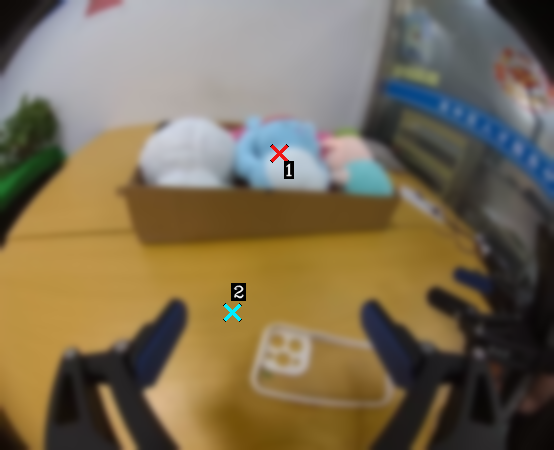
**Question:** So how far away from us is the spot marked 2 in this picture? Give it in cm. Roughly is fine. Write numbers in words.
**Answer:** twenty-two centimetres

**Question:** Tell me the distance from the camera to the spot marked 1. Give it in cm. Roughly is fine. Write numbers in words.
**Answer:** twenty-nine centimetres

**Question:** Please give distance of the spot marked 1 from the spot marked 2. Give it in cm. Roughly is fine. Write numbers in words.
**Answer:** twenty-two centimetres

